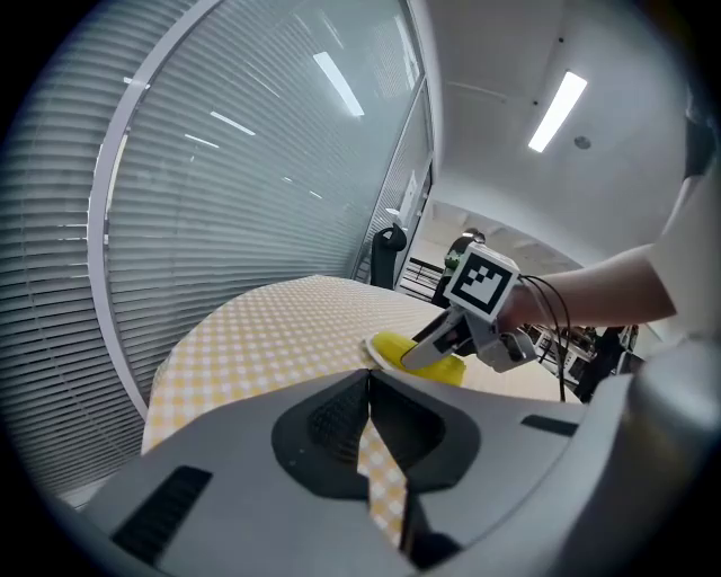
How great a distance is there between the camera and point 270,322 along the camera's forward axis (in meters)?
0.270

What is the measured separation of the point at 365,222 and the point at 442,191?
2.453 meters

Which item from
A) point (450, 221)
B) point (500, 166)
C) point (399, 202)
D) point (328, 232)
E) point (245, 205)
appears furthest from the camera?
point (450, 221)

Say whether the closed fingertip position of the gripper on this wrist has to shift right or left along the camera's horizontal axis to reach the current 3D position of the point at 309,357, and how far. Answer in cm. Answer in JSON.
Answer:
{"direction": "left", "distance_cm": 8.3}

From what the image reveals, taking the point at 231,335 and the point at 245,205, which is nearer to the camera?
the point at 231,335

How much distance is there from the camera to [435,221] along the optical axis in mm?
3366

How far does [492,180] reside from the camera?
2.170 metres

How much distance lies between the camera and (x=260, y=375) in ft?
0.549

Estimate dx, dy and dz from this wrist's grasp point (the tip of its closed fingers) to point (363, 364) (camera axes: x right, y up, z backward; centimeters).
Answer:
(-0.6, -6.5, -14.0)

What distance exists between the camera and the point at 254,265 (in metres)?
0.454

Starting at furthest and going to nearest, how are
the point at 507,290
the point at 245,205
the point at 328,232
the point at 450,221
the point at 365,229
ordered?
the point at 450,221, the point at 365,229, the point at 328,232, the point at 245,205, the point at 507,290

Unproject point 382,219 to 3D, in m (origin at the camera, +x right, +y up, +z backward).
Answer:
(0.147, 0.499, -1.177)

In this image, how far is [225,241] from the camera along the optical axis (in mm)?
349

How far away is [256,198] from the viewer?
1.229ft

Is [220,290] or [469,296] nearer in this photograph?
[469,296]

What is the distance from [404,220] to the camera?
170.7 centimetres

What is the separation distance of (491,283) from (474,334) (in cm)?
6.2

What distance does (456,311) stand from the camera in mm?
194

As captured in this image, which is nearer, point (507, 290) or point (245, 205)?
point (507, 290)

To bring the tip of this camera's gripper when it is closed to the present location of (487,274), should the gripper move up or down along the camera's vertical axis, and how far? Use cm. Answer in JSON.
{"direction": "up", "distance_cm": 6.8}

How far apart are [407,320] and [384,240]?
2.170 feet

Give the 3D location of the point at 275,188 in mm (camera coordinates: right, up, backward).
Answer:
(-244, 280, -410)

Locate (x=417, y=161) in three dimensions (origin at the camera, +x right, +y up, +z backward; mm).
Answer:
(524, 1200, -1357)

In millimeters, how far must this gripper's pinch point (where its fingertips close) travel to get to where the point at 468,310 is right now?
136

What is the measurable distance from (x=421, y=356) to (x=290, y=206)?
537 mm

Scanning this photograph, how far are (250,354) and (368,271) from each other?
1081mm

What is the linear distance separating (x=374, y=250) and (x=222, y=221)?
2.481 ft
